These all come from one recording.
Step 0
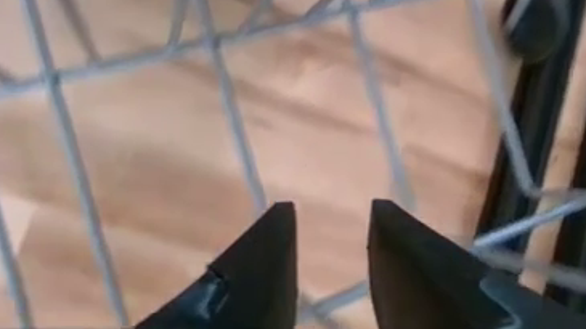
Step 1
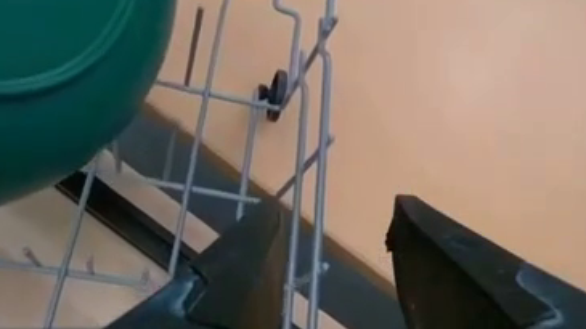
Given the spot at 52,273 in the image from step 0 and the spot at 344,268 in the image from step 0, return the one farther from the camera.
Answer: the spot at 344,268 in the image from step 0
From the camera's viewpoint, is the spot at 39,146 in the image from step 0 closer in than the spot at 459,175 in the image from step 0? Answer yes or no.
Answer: yes
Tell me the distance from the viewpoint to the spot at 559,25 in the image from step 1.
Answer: 60.6 cm
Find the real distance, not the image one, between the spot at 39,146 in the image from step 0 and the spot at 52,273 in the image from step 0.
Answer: 5.8 cm
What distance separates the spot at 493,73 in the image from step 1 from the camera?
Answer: 54.3 cm
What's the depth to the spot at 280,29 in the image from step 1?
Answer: 47.8 cm
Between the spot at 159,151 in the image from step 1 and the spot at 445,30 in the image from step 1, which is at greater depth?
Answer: the spot at 445,30 in the image from step 1
